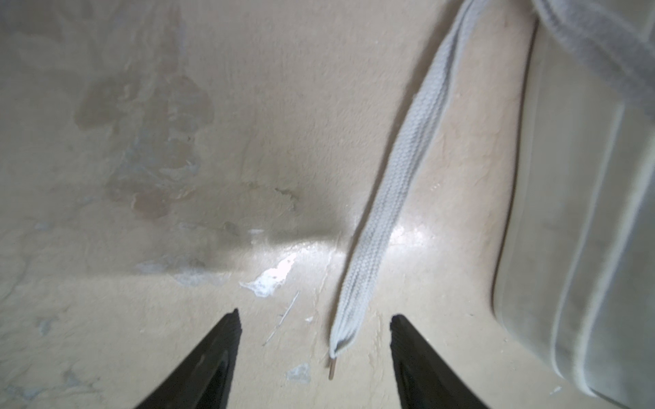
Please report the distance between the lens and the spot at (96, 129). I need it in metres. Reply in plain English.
Around 0.086 m.
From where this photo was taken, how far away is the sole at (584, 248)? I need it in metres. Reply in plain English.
About 0.093 m from the camera.
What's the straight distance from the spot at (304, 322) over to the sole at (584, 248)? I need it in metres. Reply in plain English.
Just about 0.131 m.
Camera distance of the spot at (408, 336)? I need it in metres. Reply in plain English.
That's 0.078 m.
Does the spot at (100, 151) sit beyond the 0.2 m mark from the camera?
no
